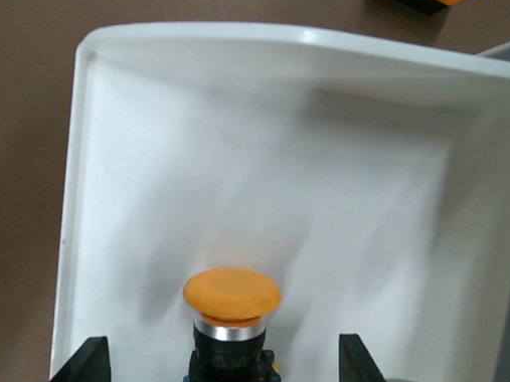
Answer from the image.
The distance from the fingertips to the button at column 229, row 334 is 0.9 inches.
